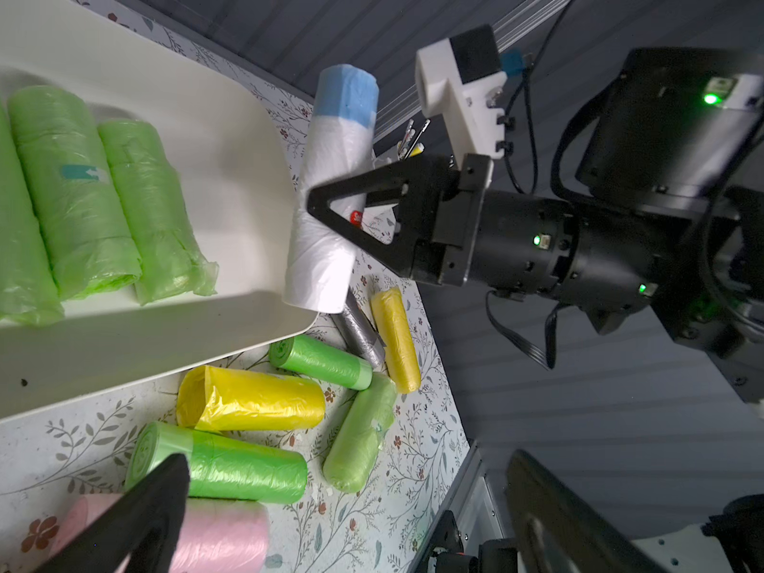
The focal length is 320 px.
If the yellow roll at pixel <226, 398> were pushed farther away from the gripper in the camera view, which side of the gripper would it end up on, right or left?

left

If a waterline drawn on the image rose steadily from its bottom edge, which of the pink roll at pixel <222, 544> or the yellow roll at pixel <226, 398> would it reach first?

the pink roll

Want the yellow roll at pixel <226, 398> closer to the image centre? Push it from which side, left or right?

left

